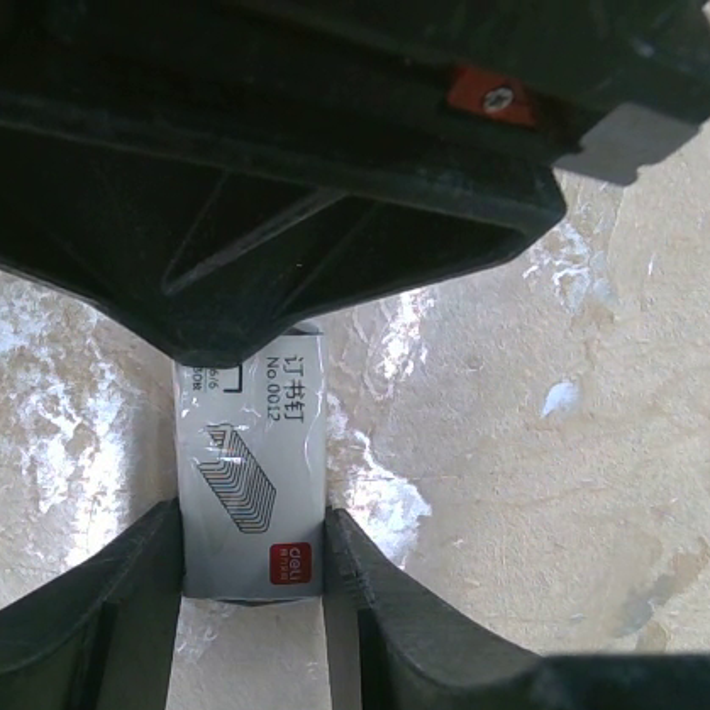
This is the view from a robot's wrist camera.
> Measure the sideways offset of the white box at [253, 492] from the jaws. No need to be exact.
Roughly 1mm to the right for the white box at [253, 492].
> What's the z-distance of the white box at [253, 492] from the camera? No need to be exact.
Its depth is about 133mm.
